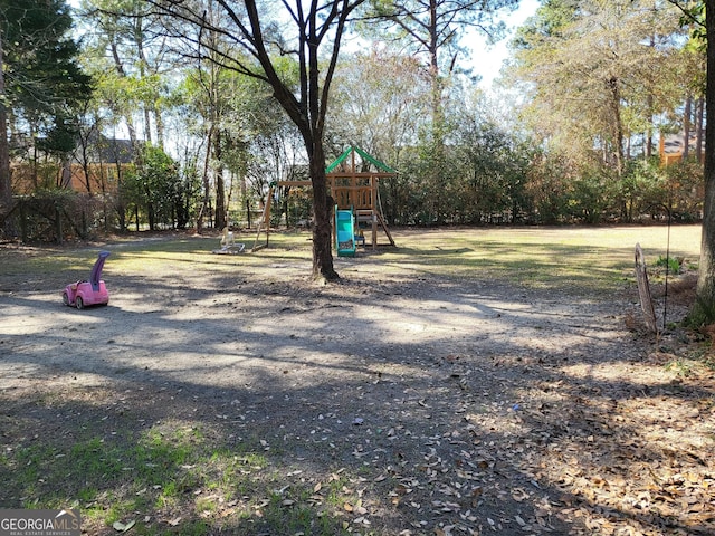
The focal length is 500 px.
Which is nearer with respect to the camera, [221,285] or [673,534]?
[673,534]

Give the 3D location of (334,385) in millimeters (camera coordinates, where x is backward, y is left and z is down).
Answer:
(-3943, 179, 922)

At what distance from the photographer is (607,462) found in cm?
274

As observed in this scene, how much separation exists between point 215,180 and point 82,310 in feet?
50.6

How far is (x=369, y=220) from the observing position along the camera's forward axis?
1364 cm

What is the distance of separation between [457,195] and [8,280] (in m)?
16.8

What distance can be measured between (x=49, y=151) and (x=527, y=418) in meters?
19.3

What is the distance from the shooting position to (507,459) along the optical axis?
9.25 feet

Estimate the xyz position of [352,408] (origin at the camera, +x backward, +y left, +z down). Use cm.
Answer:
(-351, 4, 98)

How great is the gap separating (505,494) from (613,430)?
3.48 ft

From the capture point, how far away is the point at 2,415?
11.0 feet

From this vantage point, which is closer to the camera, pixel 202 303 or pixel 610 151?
pixel 202 303

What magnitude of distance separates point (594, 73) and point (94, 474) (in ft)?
80.0

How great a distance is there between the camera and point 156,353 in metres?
4.81

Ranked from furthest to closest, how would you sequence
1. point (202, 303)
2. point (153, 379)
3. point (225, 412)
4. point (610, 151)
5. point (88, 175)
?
point (610, 151) > point (88, 175) > point (202, 303) > point (153, 379) > point (225, 412)

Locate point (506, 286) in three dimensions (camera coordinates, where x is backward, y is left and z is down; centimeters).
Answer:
(-789, -233, 29)

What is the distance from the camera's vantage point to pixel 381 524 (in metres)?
2.26

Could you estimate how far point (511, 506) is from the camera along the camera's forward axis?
2.39 m

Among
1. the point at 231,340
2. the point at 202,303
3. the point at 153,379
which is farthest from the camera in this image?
the point at 202,303

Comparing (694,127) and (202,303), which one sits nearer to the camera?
(202,303)

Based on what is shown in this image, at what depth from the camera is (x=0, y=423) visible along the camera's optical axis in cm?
323

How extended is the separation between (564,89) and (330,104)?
35.1 ft

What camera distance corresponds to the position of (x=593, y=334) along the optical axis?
17.0 ft
